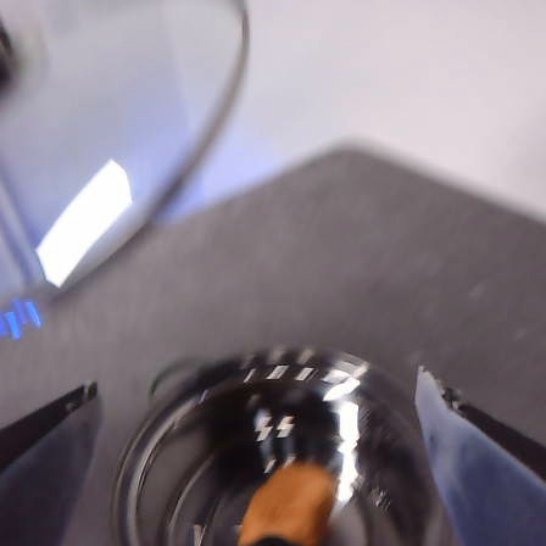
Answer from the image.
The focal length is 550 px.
Q: If the gripper moved left, as seen from its wrist camera, would that carry it toward the steamer near (x=170, y=489)?
A: yes
Q: Looking from the camera, should the label 'the orange-brown potato near (x=284, y=506) is on the right of the steamer near (x=170, y=489)' be rejected?
A: no
